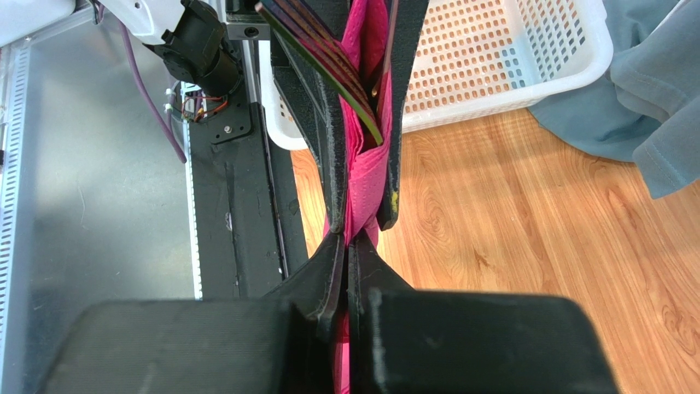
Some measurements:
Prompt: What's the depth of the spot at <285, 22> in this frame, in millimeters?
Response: The spot at <285, 22> sits about 88 millimetres away.

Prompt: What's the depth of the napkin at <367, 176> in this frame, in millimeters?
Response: The napkin at <367, 176> sits about 117 millimetres away.

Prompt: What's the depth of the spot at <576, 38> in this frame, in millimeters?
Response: The spot at <576, 38> sits about 350 millimetres away.

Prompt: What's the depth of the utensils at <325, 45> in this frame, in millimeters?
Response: The utensils at <325, 45> sits about 96 millimetres away.

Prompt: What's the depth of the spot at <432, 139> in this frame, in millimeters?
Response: The spot at <432, 139> sits about 453 millimetres away.

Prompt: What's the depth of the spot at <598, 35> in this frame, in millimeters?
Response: The spot at <598, 35> sits about 326 millimetres away.

